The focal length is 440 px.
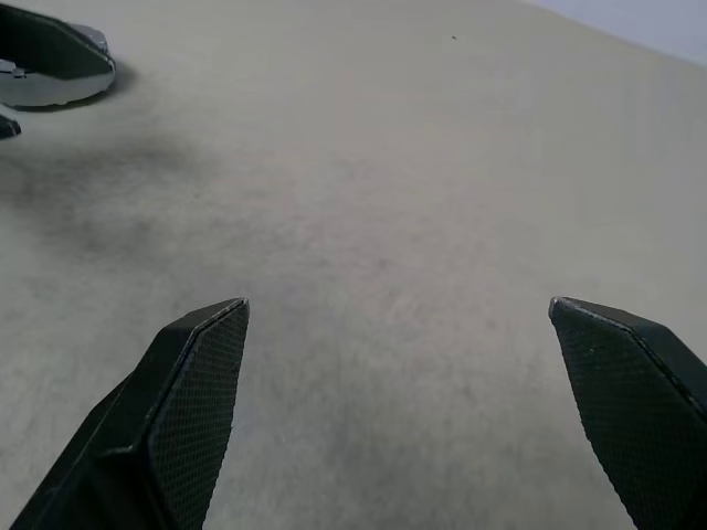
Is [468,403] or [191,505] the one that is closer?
[191,505]

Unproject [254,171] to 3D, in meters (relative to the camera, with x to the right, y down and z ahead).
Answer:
(-0.058, -0.059, 0.276)

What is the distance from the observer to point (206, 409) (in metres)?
0.074

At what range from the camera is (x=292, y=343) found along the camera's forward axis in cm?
19.1

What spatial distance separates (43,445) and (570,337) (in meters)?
0.176

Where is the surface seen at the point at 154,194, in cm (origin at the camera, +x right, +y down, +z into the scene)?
(-11.2, -4.1, 25.4)

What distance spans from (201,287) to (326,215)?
0.269 ft

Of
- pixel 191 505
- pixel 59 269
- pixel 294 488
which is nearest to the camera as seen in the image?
pixel 191 505

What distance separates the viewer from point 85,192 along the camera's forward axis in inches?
9.93

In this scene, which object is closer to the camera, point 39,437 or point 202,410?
point 202,410

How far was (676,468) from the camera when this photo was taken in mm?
63

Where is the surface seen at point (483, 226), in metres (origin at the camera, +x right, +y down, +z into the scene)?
(0.079, -0.022, 0.253)

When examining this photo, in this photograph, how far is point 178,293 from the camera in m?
0.204

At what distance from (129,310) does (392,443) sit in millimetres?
128

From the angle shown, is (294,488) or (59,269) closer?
(294,488)

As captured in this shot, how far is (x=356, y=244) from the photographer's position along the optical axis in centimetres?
23.6

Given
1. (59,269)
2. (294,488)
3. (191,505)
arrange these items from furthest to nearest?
(59,269) > (294,488) > (191,505)

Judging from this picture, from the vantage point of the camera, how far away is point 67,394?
0.167 m

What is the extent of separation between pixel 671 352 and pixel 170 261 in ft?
0.673

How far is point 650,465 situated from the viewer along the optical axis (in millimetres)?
68

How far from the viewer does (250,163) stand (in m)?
0.282

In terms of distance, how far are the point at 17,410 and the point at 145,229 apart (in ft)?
0.340
